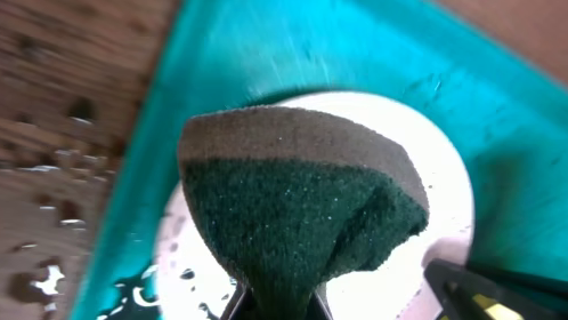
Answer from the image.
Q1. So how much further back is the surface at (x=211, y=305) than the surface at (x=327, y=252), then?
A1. around 5.5 in

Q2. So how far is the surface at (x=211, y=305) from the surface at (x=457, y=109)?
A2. around 7.5 in

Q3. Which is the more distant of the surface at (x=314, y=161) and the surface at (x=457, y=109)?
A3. the surface at (x=457, y=109)

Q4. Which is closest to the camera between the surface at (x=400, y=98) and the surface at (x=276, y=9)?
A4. the surface at (x=276, y=9)

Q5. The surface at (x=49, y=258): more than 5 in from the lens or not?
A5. yep

